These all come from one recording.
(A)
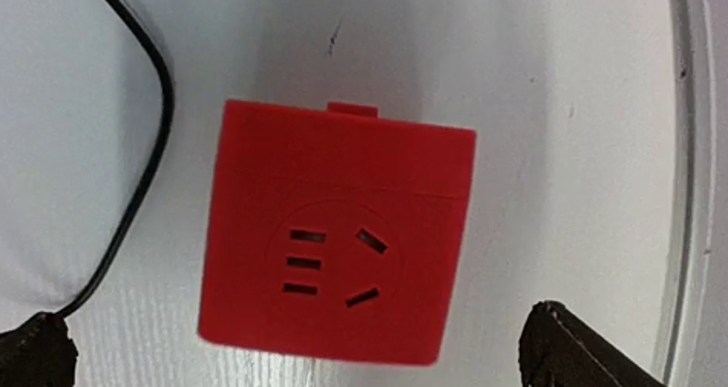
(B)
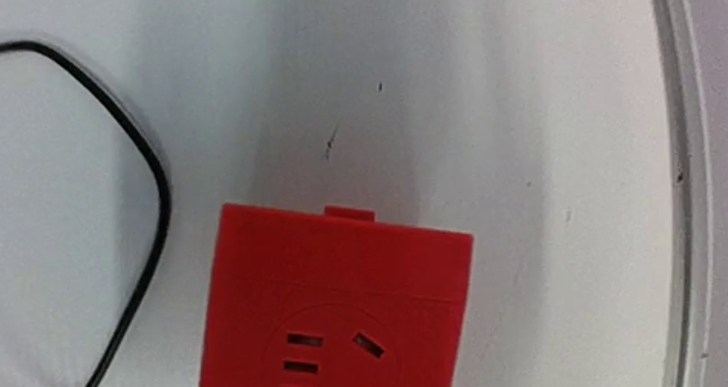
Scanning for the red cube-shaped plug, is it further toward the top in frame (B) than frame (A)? No
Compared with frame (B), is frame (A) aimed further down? Yes
